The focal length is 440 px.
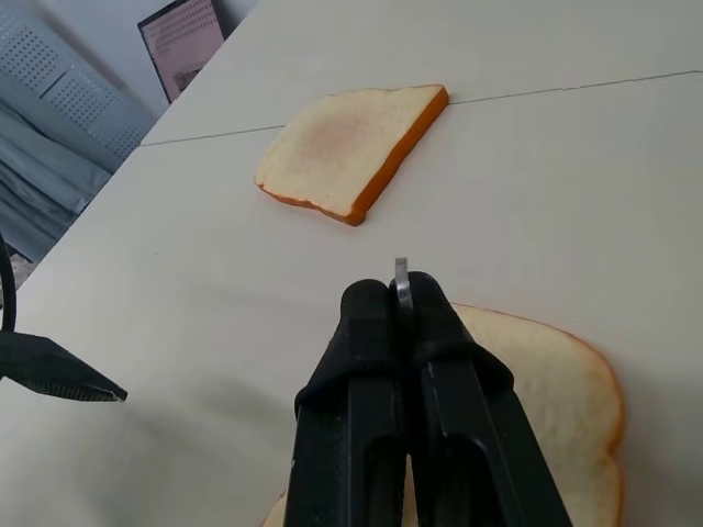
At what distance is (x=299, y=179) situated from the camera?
0.309 meters

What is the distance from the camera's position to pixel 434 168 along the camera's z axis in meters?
0.260

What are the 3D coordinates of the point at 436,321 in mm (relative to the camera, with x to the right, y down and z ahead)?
(15, 10, 76)

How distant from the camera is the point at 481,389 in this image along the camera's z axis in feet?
0.204

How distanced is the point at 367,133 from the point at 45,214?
54.39 inches

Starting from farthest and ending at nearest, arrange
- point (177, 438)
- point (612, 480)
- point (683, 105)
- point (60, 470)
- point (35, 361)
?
1. point (60, 470)
2. point (177, 438)
3. point (683, 105)
4. point (35, 361)
5. point (612, 480)

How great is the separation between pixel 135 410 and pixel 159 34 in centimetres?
106.0

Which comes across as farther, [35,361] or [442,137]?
[442,137]

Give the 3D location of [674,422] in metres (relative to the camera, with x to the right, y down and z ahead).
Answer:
(0.100, 0.048, 0.132)

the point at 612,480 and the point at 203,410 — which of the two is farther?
the point at 203,410

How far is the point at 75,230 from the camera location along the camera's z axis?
57.6 centimetres

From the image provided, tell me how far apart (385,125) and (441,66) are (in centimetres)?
7.9

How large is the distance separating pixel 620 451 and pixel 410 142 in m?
0.202

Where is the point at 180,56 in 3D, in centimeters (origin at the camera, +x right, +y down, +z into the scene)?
(-41.6, -51.7, 106.6)

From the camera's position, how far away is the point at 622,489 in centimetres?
12.3

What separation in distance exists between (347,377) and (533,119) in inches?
8.89

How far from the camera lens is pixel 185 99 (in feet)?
2.167

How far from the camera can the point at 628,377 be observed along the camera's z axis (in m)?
0.144

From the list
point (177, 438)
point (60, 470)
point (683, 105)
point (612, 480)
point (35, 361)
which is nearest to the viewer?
point (612, 480)

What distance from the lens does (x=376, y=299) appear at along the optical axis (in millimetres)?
84

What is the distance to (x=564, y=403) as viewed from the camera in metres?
0.141

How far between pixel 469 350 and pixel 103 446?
0.962 feet

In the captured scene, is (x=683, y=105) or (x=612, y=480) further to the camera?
(x=683, y=105)
